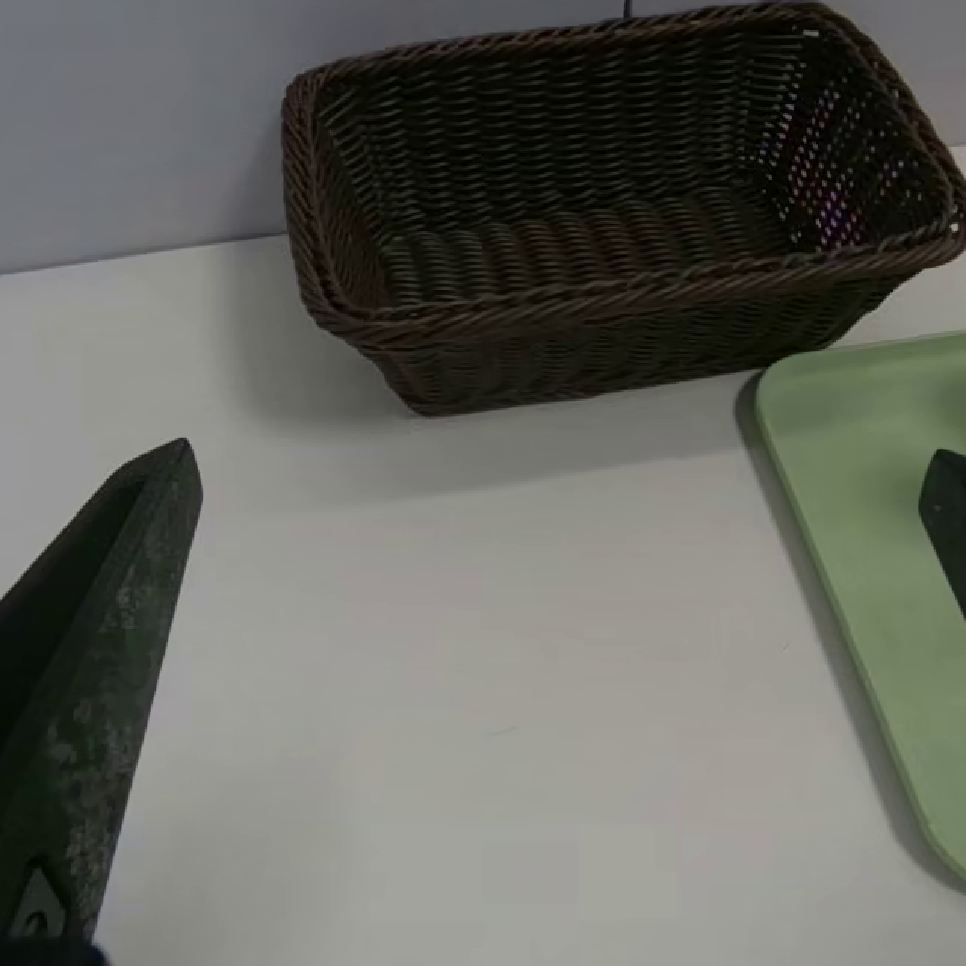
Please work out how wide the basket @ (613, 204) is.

~19 cm

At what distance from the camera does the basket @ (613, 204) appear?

~57 cm

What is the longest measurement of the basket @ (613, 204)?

~30 cm

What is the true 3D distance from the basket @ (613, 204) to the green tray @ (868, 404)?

~19 cm

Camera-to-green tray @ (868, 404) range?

~49 cm

